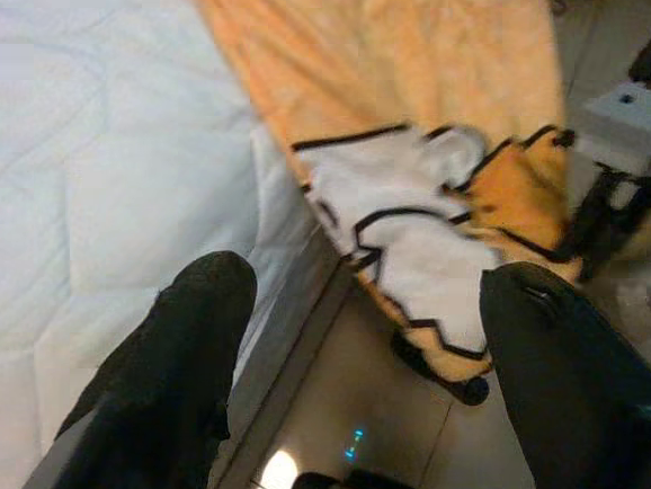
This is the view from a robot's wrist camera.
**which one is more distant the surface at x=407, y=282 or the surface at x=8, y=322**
The farther one is the surface at x=407, y=282.

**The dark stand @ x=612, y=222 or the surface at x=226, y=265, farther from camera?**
Probably the dark stand @ x=612, y=222.

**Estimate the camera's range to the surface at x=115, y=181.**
Approximately 27.6 centimetres.

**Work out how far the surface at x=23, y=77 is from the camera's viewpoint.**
Maybe 29.8 centimetres.

